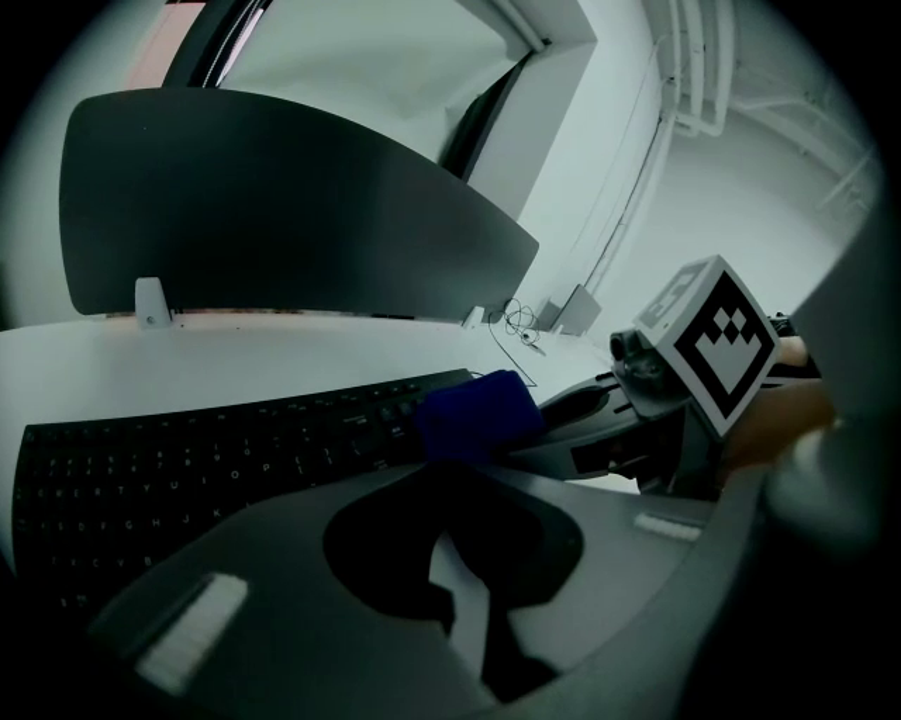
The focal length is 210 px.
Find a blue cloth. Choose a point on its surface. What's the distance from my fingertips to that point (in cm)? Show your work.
Where the fingertips would meet: pixel (461, 455), depth ≈ 11.0 cm
Blue cloth: pixel (486, 414), depth ≈ 14.3 cm
Forward = object depth − fingertip depth = 14.3 − 11.0 = 3.3 cm
Right of the fingertips ≈ 1.9 cm
Down from the fingertips ≈ -1.5 cm
Total distance = √(forward² + right² + down²) = √(3.3² + 1.9² + (-1.5)²) = 4.1 cm
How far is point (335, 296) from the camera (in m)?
0.27
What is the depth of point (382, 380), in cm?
23.9
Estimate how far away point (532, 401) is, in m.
0.15
